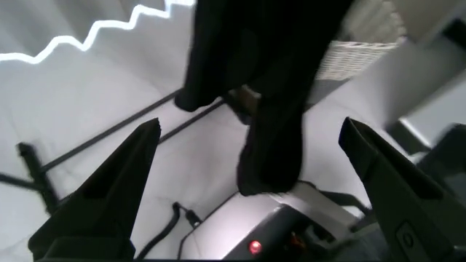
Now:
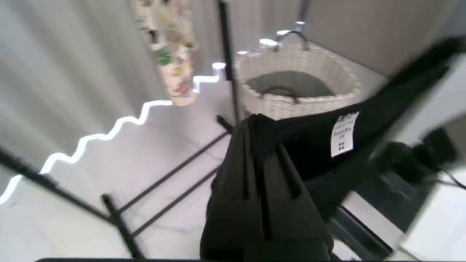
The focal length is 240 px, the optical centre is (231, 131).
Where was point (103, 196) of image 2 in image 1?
[21, 146]
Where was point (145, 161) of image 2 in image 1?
[87, 103]
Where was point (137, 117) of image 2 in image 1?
[81, 40]
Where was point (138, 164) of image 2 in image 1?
[78, 105]
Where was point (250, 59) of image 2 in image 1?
out of view
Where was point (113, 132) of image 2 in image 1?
[44, 54]
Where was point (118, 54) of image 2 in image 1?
out of view
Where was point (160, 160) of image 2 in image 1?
[109, 104]
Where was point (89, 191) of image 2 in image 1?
[1, 136]
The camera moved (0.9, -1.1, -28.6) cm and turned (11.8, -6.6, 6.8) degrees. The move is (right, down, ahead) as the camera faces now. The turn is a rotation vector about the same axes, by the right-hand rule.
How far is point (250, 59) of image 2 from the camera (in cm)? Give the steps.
In image 1: out of view, so can't triangulate
Estimated depth ≈ 107.5 cm
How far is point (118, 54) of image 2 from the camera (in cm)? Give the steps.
In image 1: out of view, so can't triangulate
Estimated depth ≈ 119.3 cm
